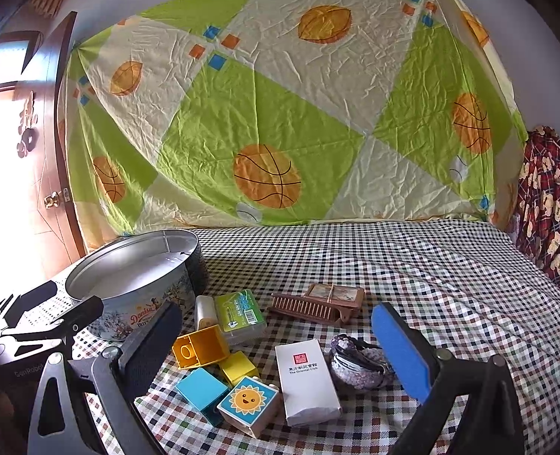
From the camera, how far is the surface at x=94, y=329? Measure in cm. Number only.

21.3

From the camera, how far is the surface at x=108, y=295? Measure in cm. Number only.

31.6

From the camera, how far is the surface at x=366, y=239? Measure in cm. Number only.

44.6

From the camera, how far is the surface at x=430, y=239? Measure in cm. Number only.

40.0

